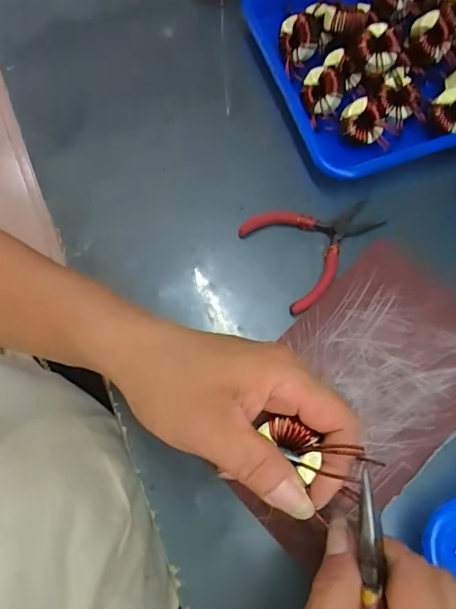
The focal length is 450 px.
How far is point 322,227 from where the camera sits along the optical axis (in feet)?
1.29

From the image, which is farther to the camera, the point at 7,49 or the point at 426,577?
the point at 7,49

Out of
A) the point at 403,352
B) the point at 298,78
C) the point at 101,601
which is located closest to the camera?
the point at 101,601

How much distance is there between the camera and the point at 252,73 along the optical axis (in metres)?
0.48

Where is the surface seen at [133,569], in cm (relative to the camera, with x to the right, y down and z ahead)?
(-6.6, 18.6, 31.6)

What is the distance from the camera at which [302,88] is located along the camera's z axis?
43.0cm

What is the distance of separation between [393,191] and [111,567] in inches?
14.48

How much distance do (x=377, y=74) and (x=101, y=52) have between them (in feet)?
1.48

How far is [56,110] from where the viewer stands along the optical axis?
17.72 inches

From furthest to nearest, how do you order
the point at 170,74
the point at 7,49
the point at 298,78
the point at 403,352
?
1. the point at 7,49
2. the point at 170,74
3. the point at 298,78
4. the point at 403,352

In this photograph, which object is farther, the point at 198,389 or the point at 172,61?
the point at 172,61

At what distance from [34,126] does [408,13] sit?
0.39m

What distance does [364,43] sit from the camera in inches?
16.25

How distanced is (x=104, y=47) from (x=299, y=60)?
369 millimetres

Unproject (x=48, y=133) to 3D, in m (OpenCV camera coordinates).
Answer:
(-0.178, -0.169, 0.446)

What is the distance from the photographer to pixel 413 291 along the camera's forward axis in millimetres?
379

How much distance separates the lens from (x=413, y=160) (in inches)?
15.74

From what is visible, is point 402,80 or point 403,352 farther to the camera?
point 402,80

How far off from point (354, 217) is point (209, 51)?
25.6 centimetres

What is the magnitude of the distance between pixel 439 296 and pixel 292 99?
0.735 feet

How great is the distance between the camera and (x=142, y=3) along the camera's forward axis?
2.003 feet

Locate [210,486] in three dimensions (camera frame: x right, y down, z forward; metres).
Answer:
(-0.013, 0.131, 0.324)

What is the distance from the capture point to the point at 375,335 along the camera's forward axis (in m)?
0.36
